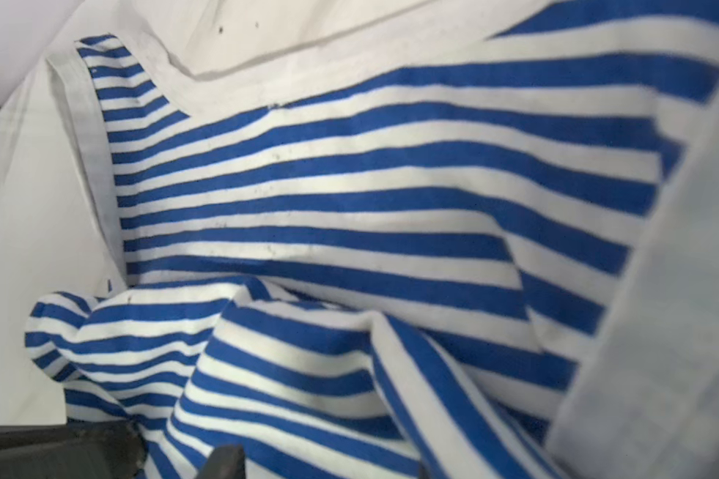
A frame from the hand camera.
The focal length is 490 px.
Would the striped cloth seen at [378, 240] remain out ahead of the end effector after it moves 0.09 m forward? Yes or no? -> No
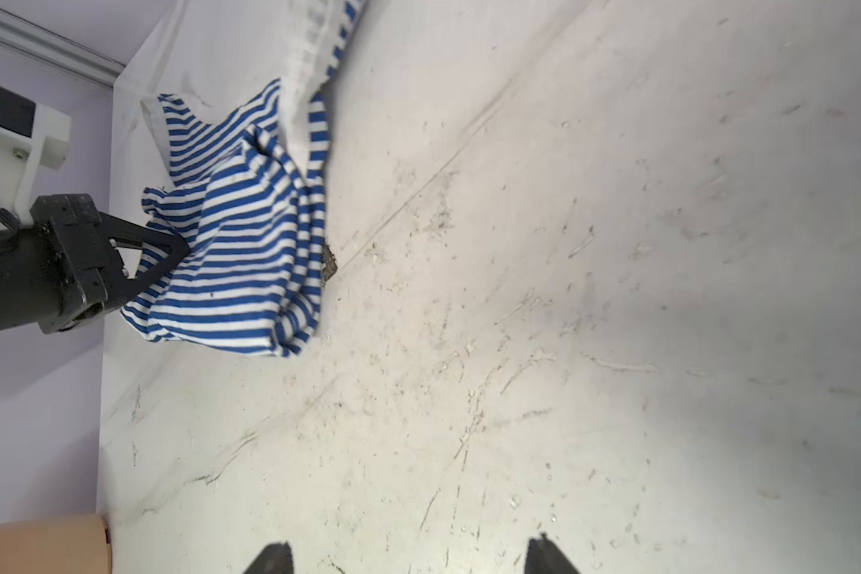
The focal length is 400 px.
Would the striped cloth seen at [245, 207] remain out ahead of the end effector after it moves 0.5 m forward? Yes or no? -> No
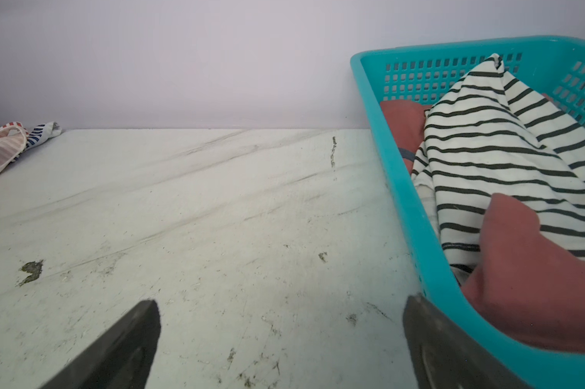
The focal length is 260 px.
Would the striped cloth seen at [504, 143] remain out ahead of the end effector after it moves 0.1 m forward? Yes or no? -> Yes
